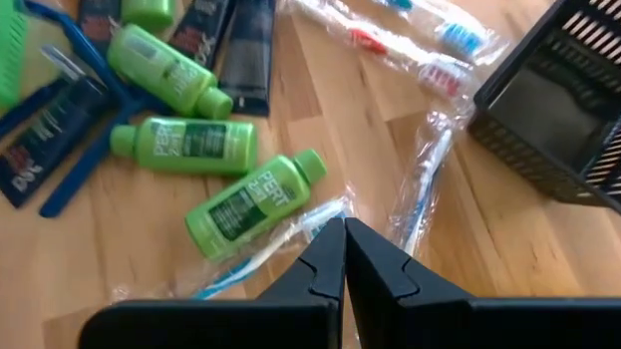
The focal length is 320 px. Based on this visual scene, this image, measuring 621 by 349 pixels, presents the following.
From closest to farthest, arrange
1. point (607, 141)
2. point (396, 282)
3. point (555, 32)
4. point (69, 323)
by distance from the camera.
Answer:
point (396, 282)
point (69, 323)
point (607, 141)
point (555, 32)

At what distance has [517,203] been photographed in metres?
0.23

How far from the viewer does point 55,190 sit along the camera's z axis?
22.9cm

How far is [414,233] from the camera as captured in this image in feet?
0.74

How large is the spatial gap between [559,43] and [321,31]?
0.20 meters

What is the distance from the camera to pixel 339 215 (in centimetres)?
22.1

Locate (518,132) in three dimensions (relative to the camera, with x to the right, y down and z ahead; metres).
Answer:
(0.125, -0.025, 0.190)

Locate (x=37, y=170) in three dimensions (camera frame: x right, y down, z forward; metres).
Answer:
(-0.193, -0.003, 0.230)

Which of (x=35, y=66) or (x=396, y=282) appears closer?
(x=396, y=282)

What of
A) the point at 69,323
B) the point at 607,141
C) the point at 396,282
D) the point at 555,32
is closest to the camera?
the point at 396,282

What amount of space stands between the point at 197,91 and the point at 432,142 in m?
0.18

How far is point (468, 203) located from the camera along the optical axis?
0.764ft

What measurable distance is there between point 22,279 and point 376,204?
249 millimetres

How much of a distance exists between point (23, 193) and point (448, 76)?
322 mm

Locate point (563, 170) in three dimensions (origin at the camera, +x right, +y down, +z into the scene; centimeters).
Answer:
(14.9, -0.3, 18.5)

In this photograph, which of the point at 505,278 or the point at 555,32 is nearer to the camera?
the point at 505,278

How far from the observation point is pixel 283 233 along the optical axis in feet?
0.71

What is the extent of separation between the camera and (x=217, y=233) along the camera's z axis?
0.670 ft

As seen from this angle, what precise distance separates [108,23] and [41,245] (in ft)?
0.57

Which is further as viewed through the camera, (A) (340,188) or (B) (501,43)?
(B) (501,43)

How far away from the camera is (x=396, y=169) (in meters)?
0.24

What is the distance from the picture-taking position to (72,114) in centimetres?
22.9

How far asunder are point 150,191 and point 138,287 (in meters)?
0.07
